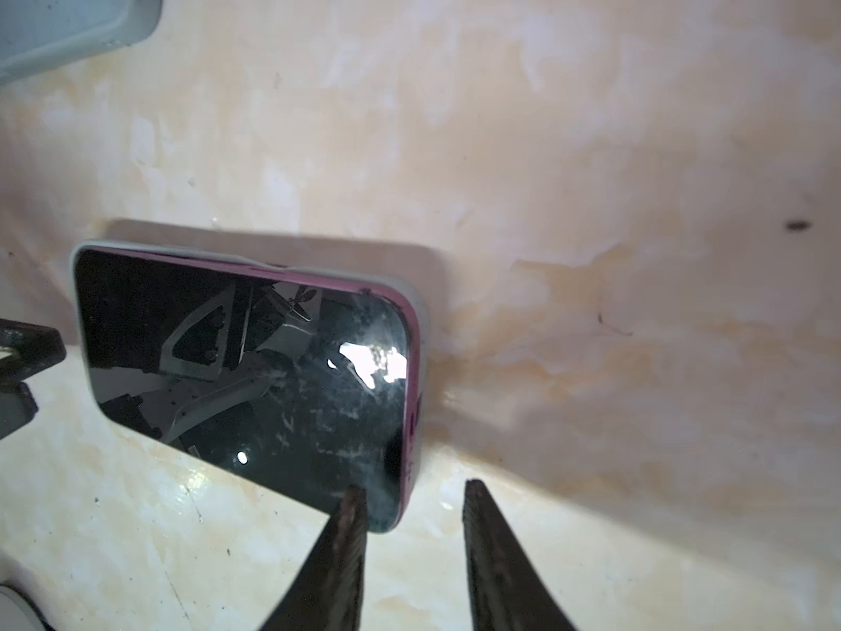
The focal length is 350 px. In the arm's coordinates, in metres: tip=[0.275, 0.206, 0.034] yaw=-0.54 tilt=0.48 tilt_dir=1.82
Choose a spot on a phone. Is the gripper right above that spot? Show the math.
Phone: pixel (260, 364)
Spot straight below the gripper: (431, 456)
Gap right in the picture ≈ -0.051 m
Gap up in the picture ≈ 0.029 m
Picture right, in the arm's axes = (cos(yaw), sin(yaw)) = (cos(-0.54), sin(-0.54)) = (0.858, -0.514)
Picture up, in the arm's axes = (-sin(yaw), cos(yaw)) = (0.514, 0.858)
Move = gap right × picture right + gap up × picture up = -0.051 × (0.858, -0.514) + 0.029 × (0.514, 0.858) = (-0.029, 0.051) m
New position = tip + move = (0.275, 0.206) + (-0.029, 0.051) = (0.246, 0.257) m
Distance to move = √((-0.029)² + 0.051²) = 0.059 m
Lined up (within 0.02 m)? 0.059 ≥ 0.02, so no
